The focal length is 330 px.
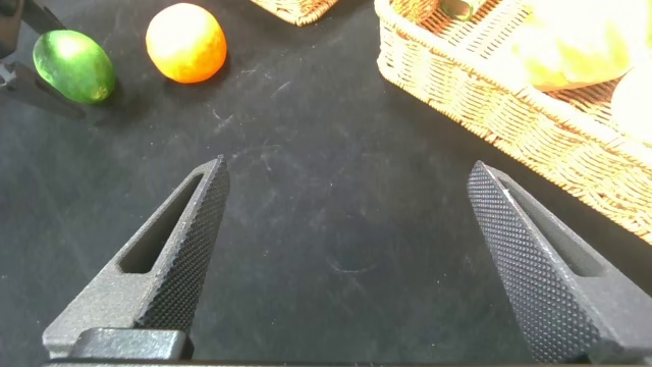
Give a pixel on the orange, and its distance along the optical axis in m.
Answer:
(185, 43), 0.302 m

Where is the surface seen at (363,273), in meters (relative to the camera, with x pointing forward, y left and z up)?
(0.244, -0.029, -0.064)

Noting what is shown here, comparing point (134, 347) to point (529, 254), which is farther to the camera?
point (529, 254)

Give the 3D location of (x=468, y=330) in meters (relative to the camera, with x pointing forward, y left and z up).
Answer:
(0.219, -0.096, -0.096)

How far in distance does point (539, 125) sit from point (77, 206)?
1.286ft

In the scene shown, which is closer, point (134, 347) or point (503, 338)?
point (134, 347)

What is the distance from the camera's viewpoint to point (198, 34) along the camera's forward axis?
0.999 feet

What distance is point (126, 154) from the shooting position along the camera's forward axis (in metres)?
0.325

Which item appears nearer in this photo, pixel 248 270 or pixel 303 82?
pixel 248 270

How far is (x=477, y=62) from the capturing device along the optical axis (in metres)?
0.212

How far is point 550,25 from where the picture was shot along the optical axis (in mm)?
221

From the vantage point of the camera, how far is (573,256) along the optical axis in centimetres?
8.7

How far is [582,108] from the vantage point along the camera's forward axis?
25.5cm

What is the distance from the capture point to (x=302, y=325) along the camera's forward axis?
238 mm

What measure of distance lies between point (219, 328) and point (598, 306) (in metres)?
0.237

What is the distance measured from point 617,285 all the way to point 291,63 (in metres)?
0.308

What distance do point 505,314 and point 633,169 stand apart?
4.45 inches

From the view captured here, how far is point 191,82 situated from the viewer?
33.3 cm
